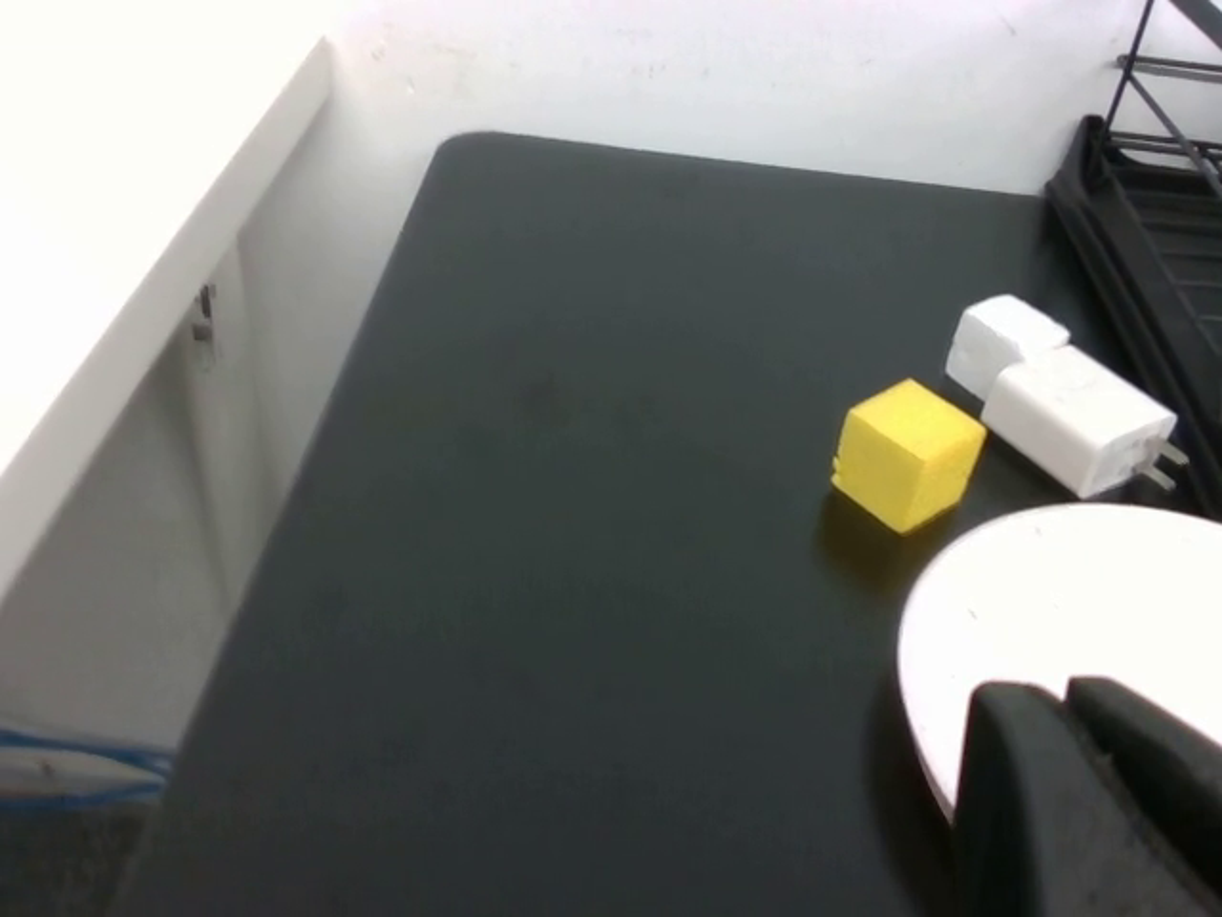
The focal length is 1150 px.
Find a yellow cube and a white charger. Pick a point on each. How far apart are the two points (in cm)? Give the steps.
Yellow cube: at (909, 447), depth ≈ 41.9 cm
White charger: at (1058, 405), depth ≈ 45.9 cm
Gap in the image plane ≈ 7.1 cm
Depth gap = 45.9 - 41.9 = 4.0 cm
Straight-line distance = √(gap in the image plane² + depth gap²) = √(7.1² + 4.0²) = 8.1 cm
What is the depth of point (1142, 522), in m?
0.393
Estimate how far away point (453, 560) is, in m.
0.403
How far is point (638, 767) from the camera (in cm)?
34.3
